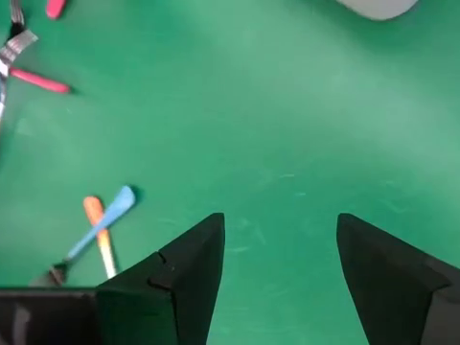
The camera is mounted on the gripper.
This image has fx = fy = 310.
You're trying to reach the blue handle at (124, 201). Move left or right? Reply in plain English.
Looks like left.
The orange fork at (93, 207), relative to the gripper: left side or right side? Reply in plain English.
Should be left.
Suppose you drive the end effector forward by 420 mm. Would you still come up short of the blue handle at (124, 201)?
No
